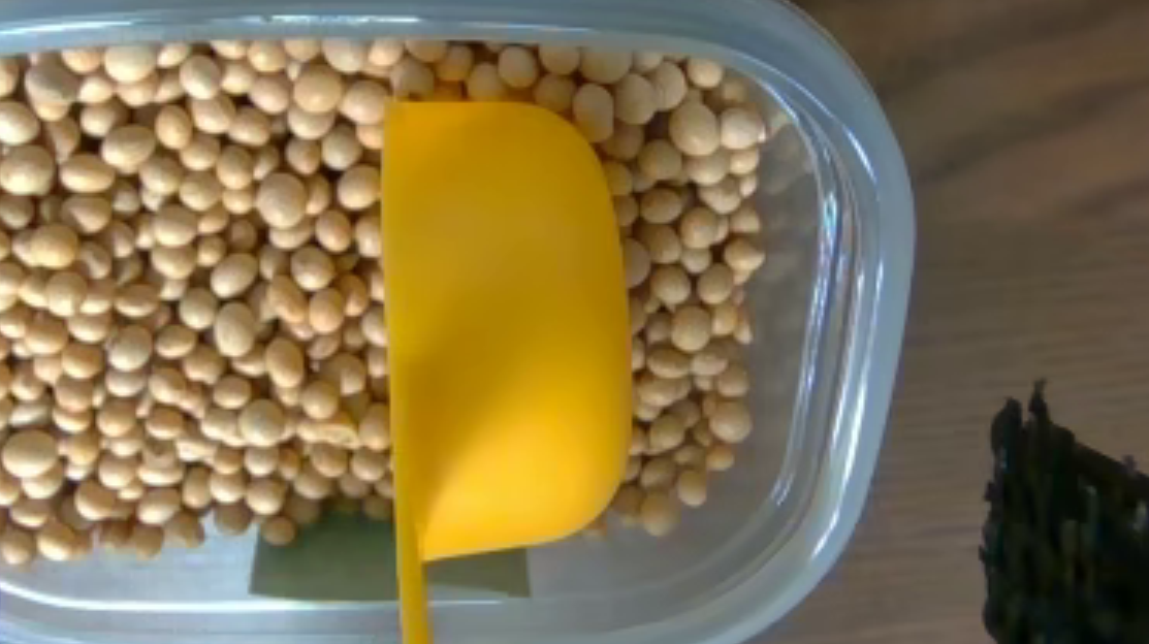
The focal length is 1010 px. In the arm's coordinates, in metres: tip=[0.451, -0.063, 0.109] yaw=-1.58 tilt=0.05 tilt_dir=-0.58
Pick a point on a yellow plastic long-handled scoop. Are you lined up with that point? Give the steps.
Yellow plastic long-handled scoop: pixel (506, 329)
Where the gripper would land: (441, 341)
Offset right in the picture ≈ 0.008 m
Offset up in the picture ≈ 0.001 m
Picture right, in the arm's axes = (cos(yaw), sin(yaw)) = (cos(-1.58), sin(-1.58)) = (-0.009, -1.000)
Picture up, in the arm's axes = (-sin(yaw), cos(yaw)) = (1.000, -0.009)
Move = offset right * picture right + offset up * picture up = 0.008 * (-0.009, -1.000) + 0.001 * (1.000, -0.009) = (0.001, -0.008) m
New position = tip + move = (0.451, -0.063) + (0.001, -0.008) = (0.452, -0.071) m
Distance to move = sqrt(0.001^2 + (-0.008)^2) = 0.008 m
Lined up (within 0.02 m)? 0.008 < 0.02, so yes
